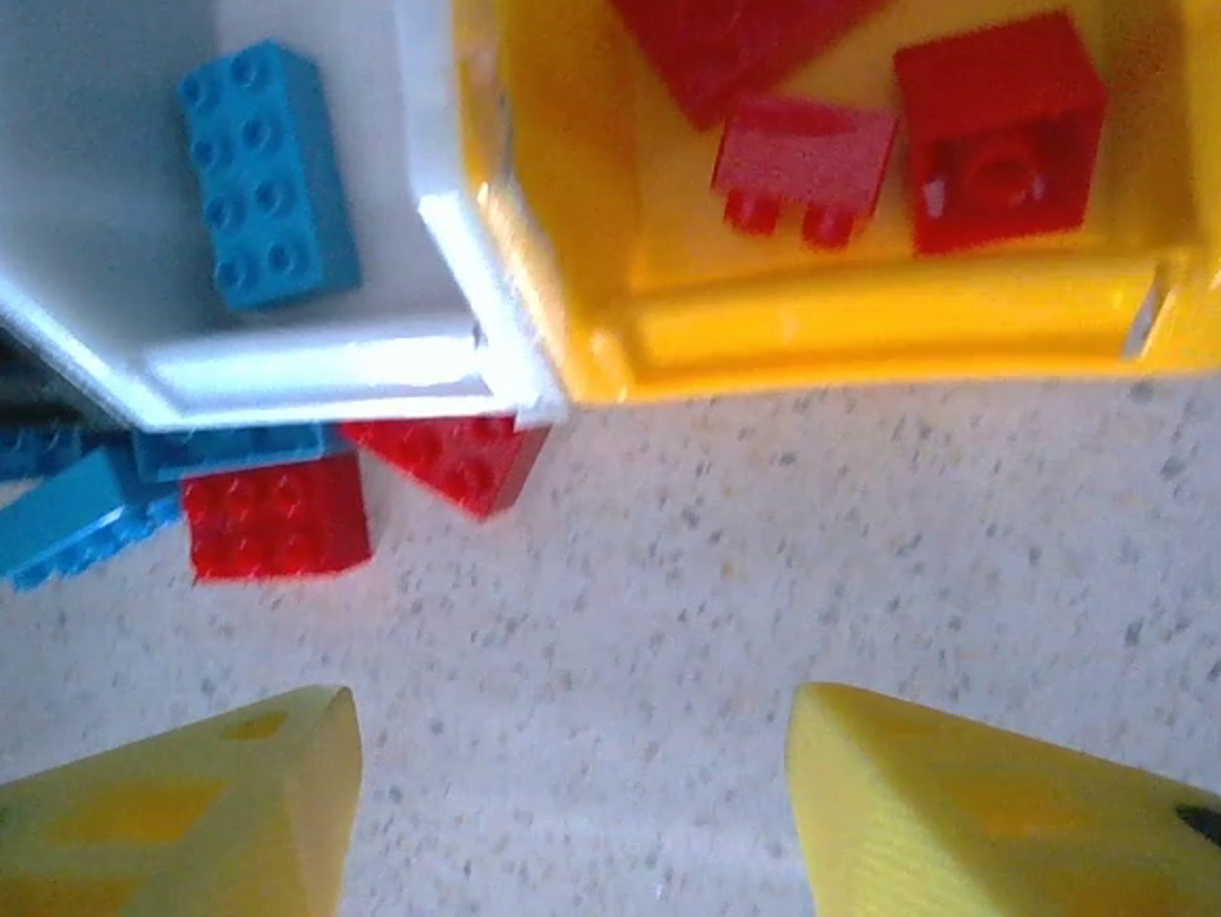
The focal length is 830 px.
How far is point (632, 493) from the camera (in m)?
0.211
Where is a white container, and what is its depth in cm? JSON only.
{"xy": [70, 17], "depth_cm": 19.2}
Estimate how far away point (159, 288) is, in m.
0.212
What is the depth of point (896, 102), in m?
0.177
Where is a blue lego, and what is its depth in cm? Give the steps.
Position in the image: (263, 146)
Edge pixels: (241, 50), (292, 299)
Size in the image = √((292 − 241)² + (299 − 50)²) = 254 px
Real size ≈ 6.5 cm
Distance = focal length × real size ÷ size in the image = 830 × 6.5 ÷ 254 = 21.2 cm
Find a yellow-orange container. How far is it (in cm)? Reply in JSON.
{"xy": [655, 303], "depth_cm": 15.8}
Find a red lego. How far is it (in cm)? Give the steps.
Position in the image: (1004, 102)
Edge pixels: (983, 31), (1024, 236)
Size in the image = √((1024 − 983)² + (236 − 31)²) = 209 px
Real size ≈ 4.1 cm
Distance = focal length × real size ÷ size in the image = 830 × 4.1 ÷ 209 = 16.3 cm
